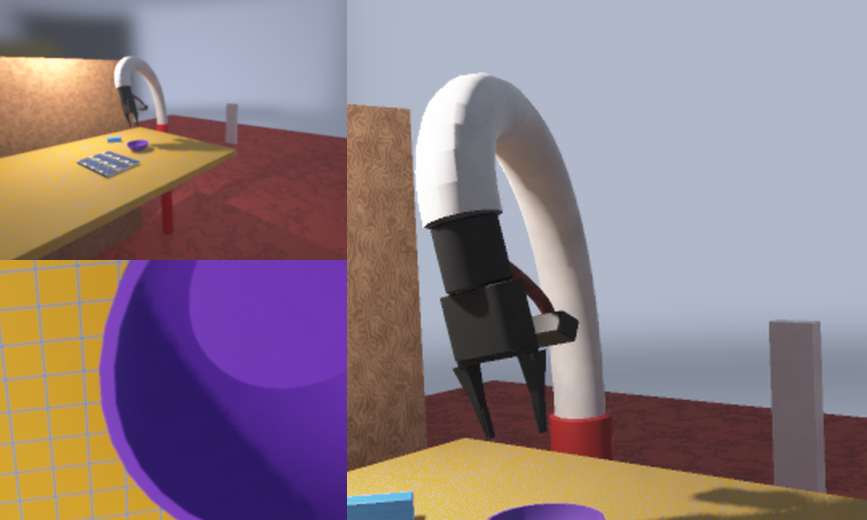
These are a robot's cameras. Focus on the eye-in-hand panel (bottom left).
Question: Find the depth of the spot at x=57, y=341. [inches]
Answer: About 8.0 inches from the camera.

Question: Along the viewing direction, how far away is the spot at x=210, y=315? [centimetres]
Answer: Roughly 20.4 centimetres.

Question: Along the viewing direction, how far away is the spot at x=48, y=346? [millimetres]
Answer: 204 millimetres, roughly.

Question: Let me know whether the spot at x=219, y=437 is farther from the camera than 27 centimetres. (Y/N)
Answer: N

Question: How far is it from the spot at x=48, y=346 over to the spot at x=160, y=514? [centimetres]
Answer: Around 6.4 centimetres.

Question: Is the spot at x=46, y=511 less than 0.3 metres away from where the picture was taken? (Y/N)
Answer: Y

